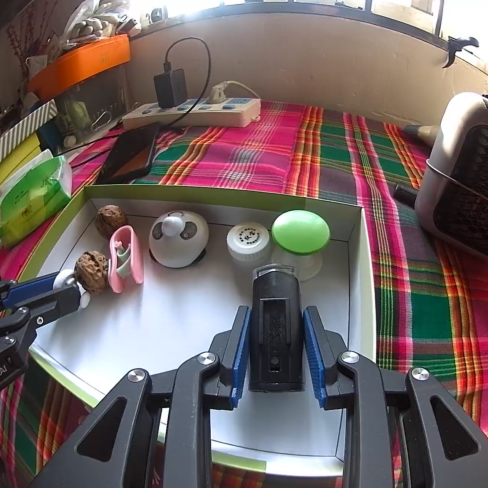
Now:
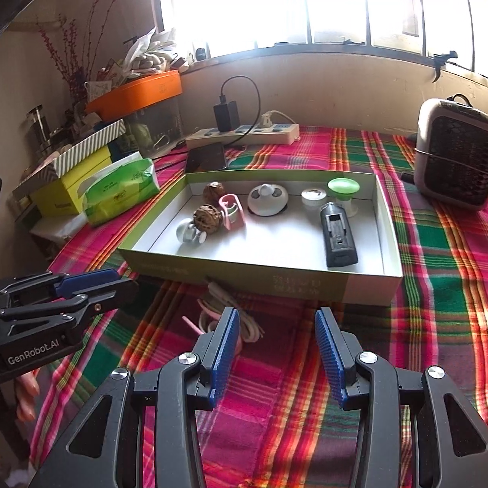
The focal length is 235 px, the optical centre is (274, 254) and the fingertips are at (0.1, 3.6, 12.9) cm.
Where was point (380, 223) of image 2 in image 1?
[355, 301]
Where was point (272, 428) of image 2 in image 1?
out of view
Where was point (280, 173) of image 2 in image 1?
[205, 192]
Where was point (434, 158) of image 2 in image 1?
[456, 185]
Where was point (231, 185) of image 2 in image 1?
[138, 205]
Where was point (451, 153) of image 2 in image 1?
[480, 183]
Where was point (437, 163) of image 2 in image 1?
[457, 193]
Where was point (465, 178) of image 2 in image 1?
out of view
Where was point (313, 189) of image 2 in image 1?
[250, 226]
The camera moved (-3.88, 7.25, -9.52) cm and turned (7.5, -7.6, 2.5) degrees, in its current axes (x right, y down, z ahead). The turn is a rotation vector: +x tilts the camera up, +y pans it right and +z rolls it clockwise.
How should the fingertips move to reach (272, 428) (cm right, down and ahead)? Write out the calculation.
Same point in image 1: out of view, so can't triangulate
Depth by eye ≈ 11.0 cm
Right of the camera ≈ -0.1 cm
Down from the camera ≈ 10.2 cm
Offset = (right, down, depth) - fingertips = (-0.1, 10.2, 11.0) - (0.1, 3.6, 12.9) = (-0.2, 6.6, -1.9) cm
Between the fingers? no
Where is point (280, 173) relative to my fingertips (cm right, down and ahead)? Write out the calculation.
Same point in image 1: (205, 192)
Lens distortion: small
Without the rotation = (205, 192) rotated by (-7.5, 7.6, -2.5) degrees = (237, 228)
Parallax in y = 228 - 173 = 55 px
Pixels from centre = 228 - 254 = -26 px
Depth = (focal length · move down - pixels from centre · move ahead) / parallax = (235 · 7.25 - (-26) · (-9.52)) / 55 = (1703.75 - 247.52) / 55 = 1456.23 / 55 = 26.5 cm
Right of the camera ≈ 0.6 cm
Down from the camera ≈ -9.5 cm
Offset = (right, down, depth) - fingertips = (0.6, -9.5, 26.5) - (0.1, 3.6, 12.9) = (0.5, -13.1, 13.6) cm
Between the fingers? no
